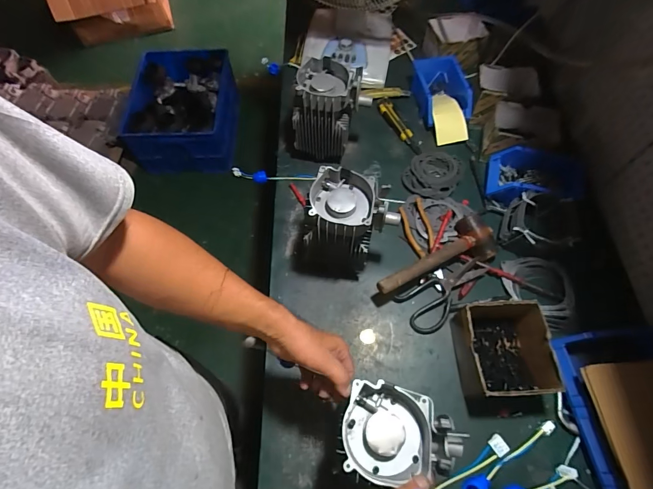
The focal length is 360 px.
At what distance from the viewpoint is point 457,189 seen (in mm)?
839

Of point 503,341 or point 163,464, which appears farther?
point 503,341

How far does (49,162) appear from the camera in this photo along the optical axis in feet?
0.849

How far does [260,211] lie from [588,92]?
123.0cm

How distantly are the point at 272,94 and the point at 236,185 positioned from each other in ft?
1.511

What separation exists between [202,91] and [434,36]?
4.050ft

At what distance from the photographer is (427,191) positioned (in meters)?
0.834

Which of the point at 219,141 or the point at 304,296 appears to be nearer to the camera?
the point at 304,296

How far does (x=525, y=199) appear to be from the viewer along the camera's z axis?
742mm

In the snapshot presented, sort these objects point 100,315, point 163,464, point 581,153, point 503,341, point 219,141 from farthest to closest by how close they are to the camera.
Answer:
point 219,141 → point 581,153 → point 503,341 → point 163,464 → point 100,315

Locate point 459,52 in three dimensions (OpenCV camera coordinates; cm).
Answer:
(36.2, -52.2, 97.4)

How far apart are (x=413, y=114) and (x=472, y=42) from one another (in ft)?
0.814

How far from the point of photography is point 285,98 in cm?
101.8

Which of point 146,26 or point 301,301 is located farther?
point 146,26

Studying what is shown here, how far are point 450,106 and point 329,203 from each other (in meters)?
0.515

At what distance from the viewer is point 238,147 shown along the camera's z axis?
1748mm

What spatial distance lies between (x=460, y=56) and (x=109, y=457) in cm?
113.3

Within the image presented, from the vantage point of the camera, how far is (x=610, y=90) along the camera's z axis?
0.763m

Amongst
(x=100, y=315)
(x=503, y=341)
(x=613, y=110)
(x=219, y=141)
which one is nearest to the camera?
(x=100, y=315)

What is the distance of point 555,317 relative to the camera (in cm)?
69.7

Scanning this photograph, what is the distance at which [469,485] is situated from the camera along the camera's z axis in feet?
1.293

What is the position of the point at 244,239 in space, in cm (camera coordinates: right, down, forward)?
(-37.7, -2.2, 165.0)

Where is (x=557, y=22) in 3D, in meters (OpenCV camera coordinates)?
(0.539, -0.517, 0.835)
